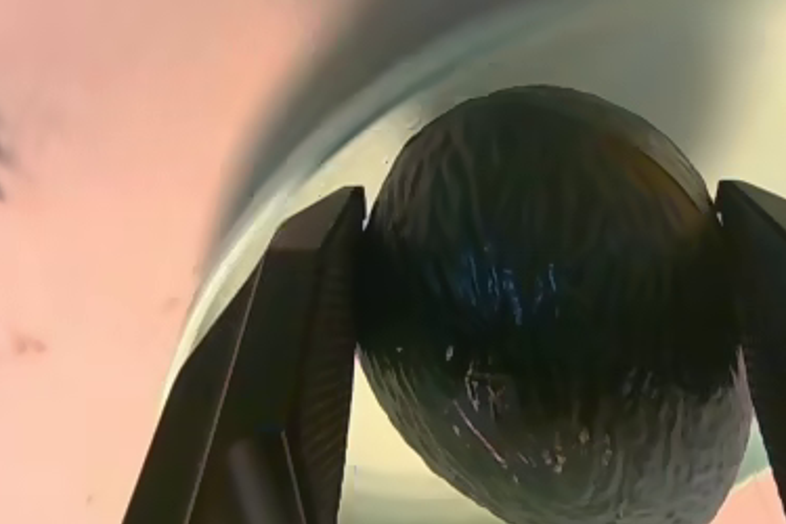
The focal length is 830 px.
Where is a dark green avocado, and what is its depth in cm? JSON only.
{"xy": [552, 340], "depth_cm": 10.1}
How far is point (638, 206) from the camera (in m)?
0.10
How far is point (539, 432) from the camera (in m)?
0.10
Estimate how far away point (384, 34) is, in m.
0.15
